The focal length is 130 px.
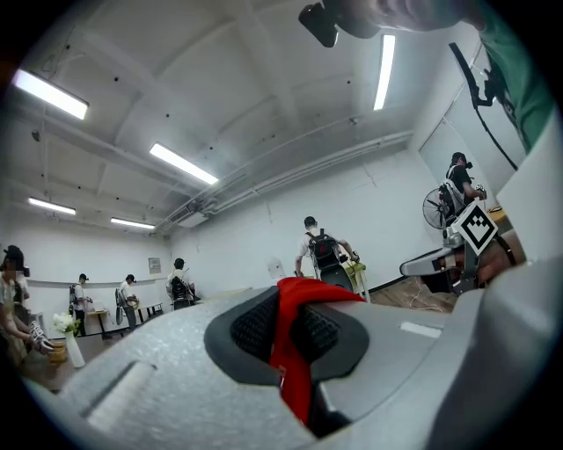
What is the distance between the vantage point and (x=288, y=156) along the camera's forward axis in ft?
11.153

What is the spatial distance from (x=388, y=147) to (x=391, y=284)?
340.5 centimetres

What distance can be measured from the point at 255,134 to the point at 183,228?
419.9 cm

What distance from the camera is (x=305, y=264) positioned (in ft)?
9.290

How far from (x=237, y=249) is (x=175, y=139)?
2.918 m

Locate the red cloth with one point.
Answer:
[293,357]

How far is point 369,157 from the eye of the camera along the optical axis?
110.16 inches

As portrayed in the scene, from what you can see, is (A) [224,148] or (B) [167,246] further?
(B) [167,246]

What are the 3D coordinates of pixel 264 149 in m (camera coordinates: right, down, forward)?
(-0.418, -1.836, 3.090)

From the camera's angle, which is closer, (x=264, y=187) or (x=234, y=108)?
(x=234, y=108)

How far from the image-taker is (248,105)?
1916 mm

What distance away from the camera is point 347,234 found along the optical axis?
2685 millimetres

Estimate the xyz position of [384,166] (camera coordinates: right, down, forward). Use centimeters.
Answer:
(256.6, -138.3, 264.0)

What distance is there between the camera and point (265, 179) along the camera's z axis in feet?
11.461

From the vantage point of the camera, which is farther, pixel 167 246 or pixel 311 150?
pixel 167 246

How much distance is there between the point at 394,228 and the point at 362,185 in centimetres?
120.9

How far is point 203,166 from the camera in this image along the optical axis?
2883 mm

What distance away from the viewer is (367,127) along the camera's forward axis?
2.625 metres
